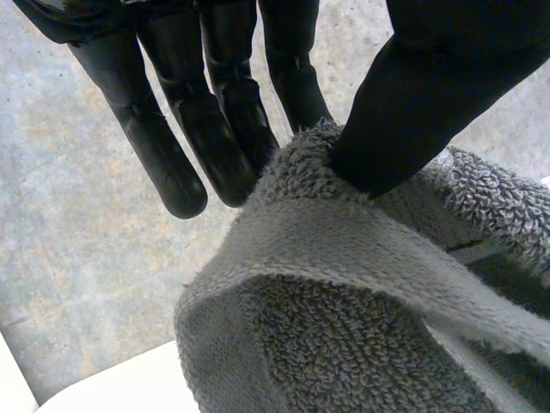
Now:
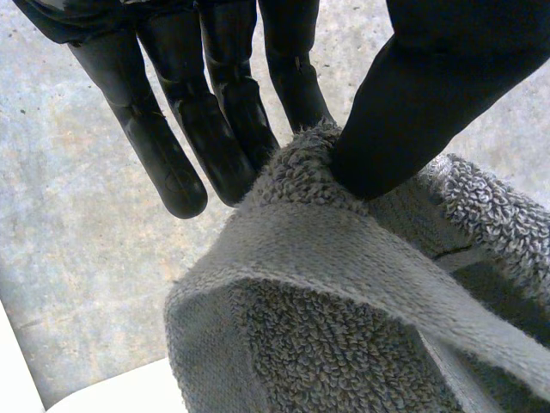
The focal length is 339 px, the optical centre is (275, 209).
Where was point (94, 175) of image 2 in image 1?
[73, 166]
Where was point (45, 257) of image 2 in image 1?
[27, 253]
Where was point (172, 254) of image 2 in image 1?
[158, 243]
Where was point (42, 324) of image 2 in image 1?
[30, 321]
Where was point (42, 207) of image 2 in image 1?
[20, 202]
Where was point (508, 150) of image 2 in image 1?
[487, 122]
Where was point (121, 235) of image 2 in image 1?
[105, 227]
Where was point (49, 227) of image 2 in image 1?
[29, 222]
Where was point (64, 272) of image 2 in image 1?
[49, 267]
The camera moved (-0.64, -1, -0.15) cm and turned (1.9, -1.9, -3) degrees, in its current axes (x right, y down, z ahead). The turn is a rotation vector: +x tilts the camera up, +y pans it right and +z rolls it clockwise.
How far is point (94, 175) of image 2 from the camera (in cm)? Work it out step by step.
In image 1: (73, 166)
Lens distortion: small
Corrected for the turn = (73, 166) rotated by (-1.9, 1.9, 3) degrees = (91, 168)
Parallax in y = 168 − 175 = -7 px, too small to triangulate
Estimated depth ≈ 56.3 cm
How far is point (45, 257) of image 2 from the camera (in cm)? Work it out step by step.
In image 1: (27, 253)
Lens distortion: small
Corrected for the turn = (27, 253) rotated by (-1.9, 1.9, 3) degrees = (41, 251)
Parallax in y = 251 − 257 = -6 px, too small to triangulate
Estimated depth ≈ 55.6 cm
